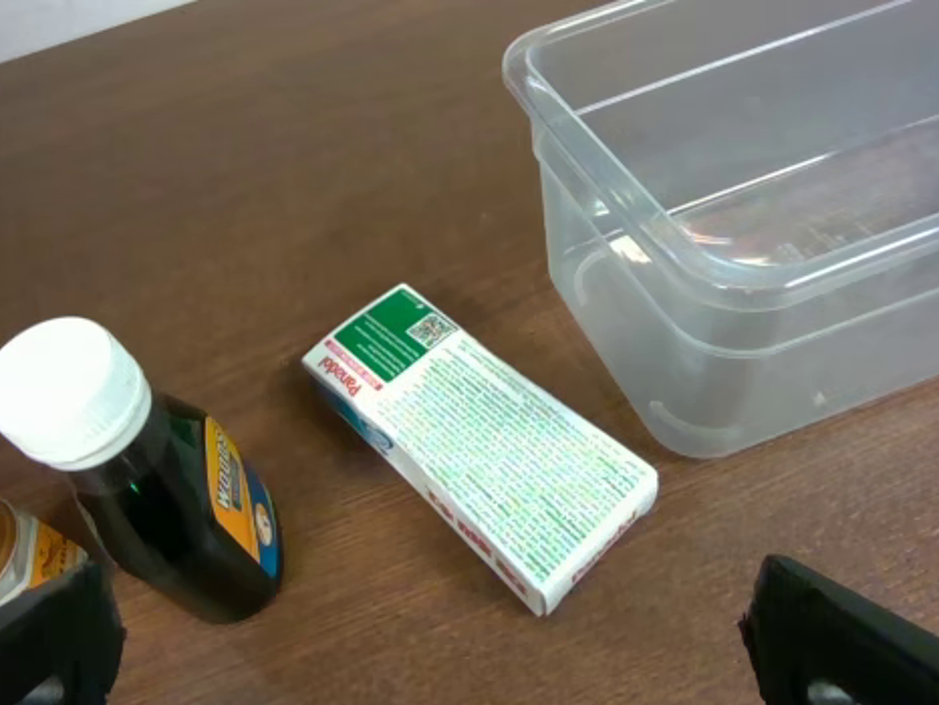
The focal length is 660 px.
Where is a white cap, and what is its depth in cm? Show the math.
Position in the image: (63, 381)
Edges: (12, 340), (122, 450)
Span in the image = sqrt((122 - 12)^2 + (450 - 340)^2) = 156 px
True span ≈ 3.5 cm
Distance = focal length * true span / span in the image = 660 * 3.5 / 156 = 14.8 cm
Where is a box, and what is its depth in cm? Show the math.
Position in the image: (528, 480)
Edges: (420, 492), (531, 384)
Span in the image = sqrt((531 - 420)^2 + (492 - 384)^2) = 155 px
True span ≈ 5.1 cm
Distance = focal length * true span / span in the image = 660 * 5.1 / 155 = 21.7 cm
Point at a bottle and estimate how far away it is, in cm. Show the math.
Position in the image: (176, 502)
Edges: (87, 518), (202, 413)
Span in the image = sqrt((202 - 87)^2 + (518 - 413)^2) = 156 px
True span ≈ 4.0 cm
Distance = focal length * true span / span in the image = 660 * 4.0 / 156 = 16.9 cm
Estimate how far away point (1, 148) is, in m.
0.425
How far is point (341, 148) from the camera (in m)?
0.366
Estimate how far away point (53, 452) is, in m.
0.137
